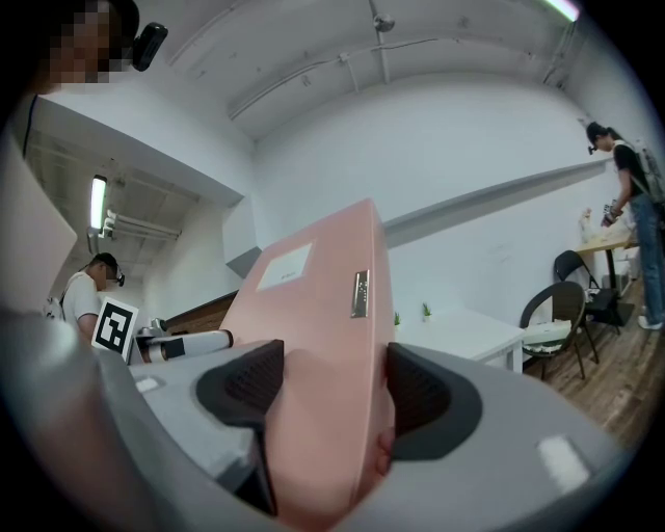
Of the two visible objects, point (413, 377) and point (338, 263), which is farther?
point (338, 263)

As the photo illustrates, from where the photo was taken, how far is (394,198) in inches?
39.53

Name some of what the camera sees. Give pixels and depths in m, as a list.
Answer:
- pink folder [323,344]: 0.092 m

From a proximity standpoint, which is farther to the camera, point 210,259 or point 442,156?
point 210,259

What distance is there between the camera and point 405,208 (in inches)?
38.31

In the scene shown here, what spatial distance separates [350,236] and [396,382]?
0.115 m

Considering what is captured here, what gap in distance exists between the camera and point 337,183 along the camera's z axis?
1.161 metres

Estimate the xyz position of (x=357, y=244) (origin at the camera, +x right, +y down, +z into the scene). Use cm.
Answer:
(2.0, -1.7, 12.8)

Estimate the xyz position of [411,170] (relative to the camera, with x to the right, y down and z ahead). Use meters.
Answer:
(0.578, -0.691, 0.979)

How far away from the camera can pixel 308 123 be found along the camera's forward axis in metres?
1.376

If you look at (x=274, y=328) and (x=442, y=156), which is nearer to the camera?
(x=274, y=328)

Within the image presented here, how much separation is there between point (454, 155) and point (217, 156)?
1.979 meters

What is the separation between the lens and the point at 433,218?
41.33 inches

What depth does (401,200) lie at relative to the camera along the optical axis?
98.7 centimetres

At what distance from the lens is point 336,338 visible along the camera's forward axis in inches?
3.59

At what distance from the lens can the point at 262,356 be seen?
74 millimetres

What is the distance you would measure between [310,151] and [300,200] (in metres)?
0.544

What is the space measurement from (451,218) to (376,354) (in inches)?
52.60
